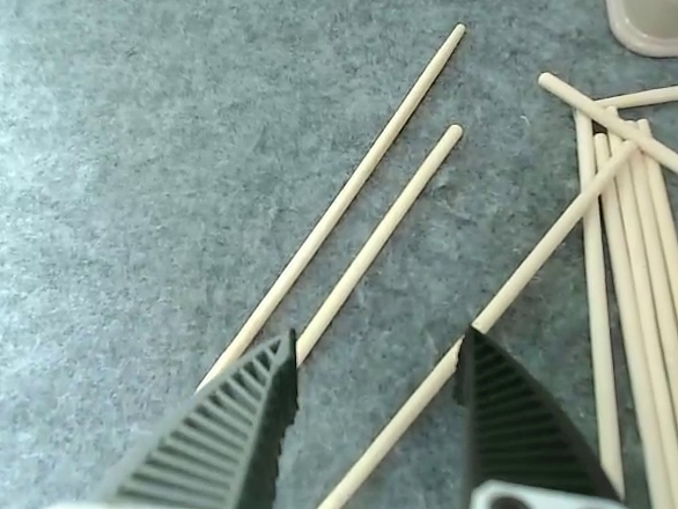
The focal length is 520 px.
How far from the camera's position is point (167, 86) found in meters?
0.238

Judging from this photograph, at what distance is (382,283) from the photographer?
0.645ft

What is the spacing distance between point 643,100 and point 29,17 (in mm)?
285

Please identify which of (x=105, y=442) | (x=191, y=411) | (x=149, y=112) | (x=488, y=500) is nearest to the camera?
(x=488, y=500)

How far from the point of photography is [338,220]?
0.680ft

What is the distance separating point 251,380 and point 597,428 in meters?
0.127

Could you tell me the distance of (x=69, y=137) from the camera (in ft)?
0.764

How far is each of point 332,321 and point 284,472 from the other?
0.179 feet

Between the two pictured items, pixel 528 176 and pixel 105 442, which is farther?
pixel 528 176

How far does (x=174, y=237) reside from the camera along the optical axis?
8.31 inches

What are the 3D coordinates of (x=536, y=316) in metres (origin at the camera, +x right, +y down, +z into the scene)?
(0.071, 0.022, 0.187)

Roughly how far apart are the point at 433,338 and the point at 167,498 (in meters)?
0.125

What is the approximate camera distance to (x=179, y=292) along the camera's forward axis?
7.99 inches

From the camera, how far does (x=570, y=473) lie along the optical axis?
0.267ft

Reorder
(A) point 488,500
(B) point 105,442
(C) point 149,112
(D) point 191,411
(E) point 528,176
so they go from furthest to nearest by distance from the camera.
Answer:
(C) point 149,112, (E) point 528,176, (B) point 105,442, (D) point 191,411, (A) point 488,500

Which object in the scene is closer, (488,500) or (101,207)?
(488,500)

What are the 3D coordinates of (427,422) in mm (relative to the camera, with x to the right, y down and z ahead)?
(30, 58, 178)

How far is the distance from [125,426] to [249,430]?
11.6 centimetres

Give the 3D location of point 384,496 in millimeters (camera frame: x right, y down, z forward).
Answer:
(15, 80, 172)

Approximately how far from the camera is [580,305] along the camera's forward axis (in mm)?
187

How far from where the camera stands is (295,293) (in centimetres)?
19.9

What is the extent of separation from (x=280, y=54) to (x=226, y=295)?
11.3cm

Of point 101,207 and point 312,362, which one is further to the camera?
point 101,207
